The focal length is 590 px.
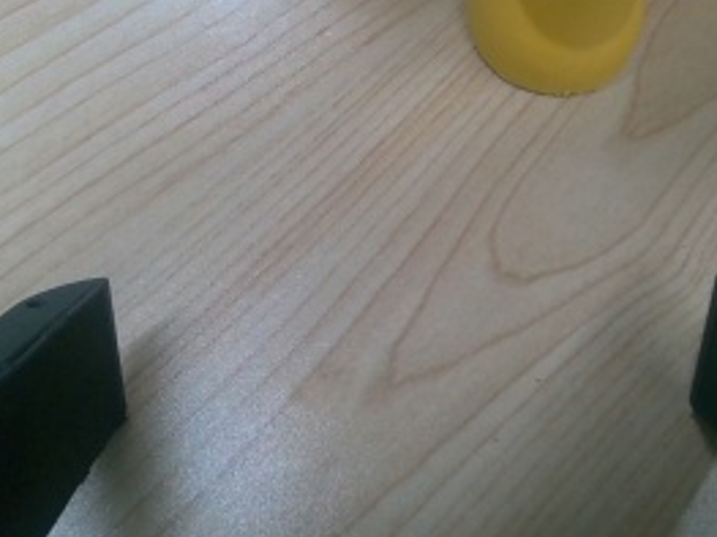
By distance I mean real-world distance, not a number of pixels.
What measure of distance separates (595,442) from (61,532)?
0.09m

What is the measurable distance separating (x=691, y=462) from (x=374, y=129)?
0.269 feet

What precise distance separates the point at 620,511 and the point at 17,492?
0.275 feet

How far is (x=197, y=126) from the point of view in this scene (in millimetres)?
122

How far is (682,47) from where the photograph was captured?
0.13 m

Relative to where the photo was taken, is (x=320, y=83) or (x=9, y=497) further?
(x=320, y=83)

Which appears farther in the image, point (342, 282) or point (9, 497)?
point (342, 282)

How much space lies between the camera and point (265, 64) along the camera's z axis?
0.13 m

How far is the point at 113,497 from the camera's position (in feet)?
0.30

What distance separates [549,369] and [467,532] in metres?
0.03

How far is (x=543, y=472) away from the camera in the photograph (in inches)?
3.72

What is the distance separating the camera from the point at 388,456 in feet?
0.31

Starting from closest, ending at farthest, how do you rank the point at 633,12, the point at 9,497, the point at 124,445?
the point at 9,497 → the point at 124,445 → the point at 633,12

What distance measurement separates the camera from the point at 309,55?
13.0cm

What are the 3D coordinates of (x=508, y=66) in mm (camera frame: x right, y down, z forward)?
(31, -42, 125)

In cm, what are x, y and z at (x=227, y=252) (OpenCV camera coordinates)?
(-2.4, -0.3, 11.0)

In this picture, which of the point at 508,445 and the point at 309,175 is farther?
the point at 309,175

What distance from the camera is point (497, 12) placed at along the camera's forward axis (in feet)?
0.40

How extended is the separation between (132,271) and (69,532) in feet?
0.14

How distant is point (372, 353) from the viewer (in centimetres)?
10.2

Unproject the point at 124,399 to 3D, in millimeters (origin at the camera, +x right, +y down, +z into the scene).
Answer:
(-38, 21, 95)

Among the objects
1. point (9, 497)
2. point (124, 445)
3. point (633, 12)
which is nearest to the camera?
point (9, 497)
